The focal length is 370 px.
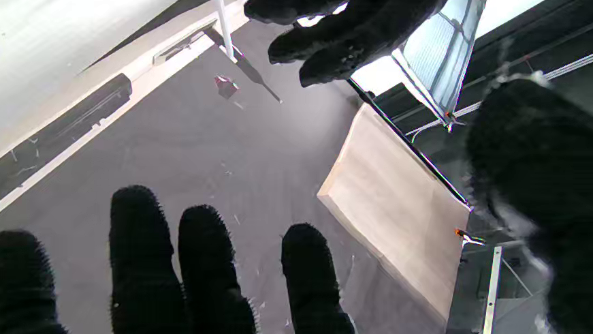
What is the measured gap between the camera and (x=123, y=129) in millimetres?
686

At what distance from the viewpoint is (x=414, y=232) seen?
46.19 inches

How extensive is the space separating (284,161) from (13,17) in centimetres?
64.6

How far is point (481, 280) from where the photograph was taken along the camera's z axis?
2.74 meters

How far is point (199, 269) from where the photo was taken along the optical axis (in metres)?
0.11

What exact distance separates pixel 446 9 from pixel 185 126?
1.99m

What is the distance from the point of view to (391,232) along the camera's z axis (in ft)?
3.60

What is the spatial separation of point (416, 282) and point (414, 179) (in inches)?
14.17

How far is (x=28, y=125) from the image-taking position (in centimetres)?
56.6

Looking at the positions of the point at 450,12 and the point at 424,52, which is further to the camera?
the point at 450,12

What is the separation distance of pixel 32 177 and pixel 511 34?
17.242 feet

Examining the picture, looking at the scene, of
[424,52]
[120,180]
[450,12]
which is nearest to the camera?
[120,180]

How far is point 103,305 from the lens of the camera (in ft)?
1.84

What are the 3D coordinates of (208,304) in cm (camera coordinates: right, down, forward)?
(-2.5, 3.8, 9.9)

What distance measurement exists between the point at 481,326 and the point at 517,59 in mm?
3404

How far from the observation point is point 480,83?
191.67 inches

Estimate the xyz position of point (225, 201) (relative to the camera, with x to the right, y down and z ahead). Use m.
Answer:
(-0.152, 0.073, 0.769)

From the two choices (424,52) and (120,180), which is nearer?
(120,180)

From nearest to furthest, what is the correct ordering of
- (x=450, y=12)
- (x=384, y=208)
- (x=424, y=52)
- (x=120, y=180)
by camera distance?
(x=120, y=180)
(x=384, y=208)
(x=424, y=52)
(x=450, y=12)

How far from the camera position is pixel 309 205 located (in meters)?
0.92

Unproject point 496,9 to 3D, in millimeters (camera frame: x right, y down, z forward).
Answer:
(2277, -1791, 4650)

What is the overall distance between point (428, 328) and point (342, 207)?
427mm
